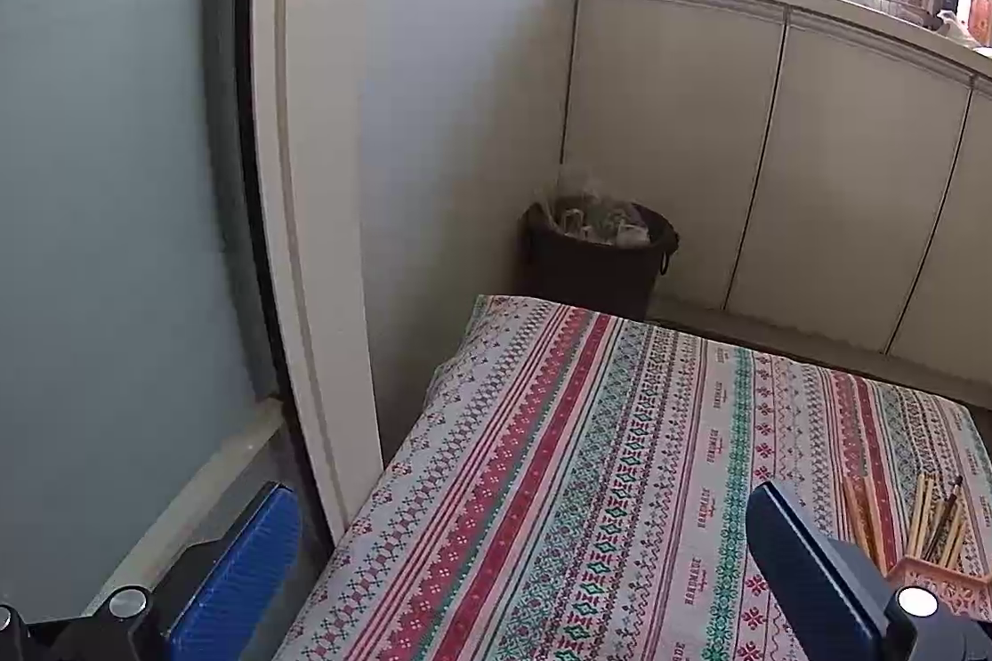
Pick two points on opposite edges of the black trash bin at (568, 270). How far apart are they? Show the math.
Real size ≈ 25.8 cm
Edge pixels: (523, 237), (667, 268)
Apparent size = √((667 − 523)² + (268 − 237)²) = 147 px
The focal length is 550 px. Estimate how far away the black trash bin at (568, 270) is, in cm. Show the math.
Distance from the camera = focal length × real size / apparent size = 550 × 25.8 / 147 = 96.5 cm
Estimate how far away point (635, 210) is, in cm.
101.6
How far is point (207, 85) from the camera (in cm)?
18.0
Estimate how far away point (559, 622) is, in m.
0.313
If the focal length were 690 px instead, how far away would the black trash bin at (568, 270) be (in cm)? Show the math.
Distance from the camera = focal length × real size / apparent size = 690 × 25.8 / 147 = 121.1 cm
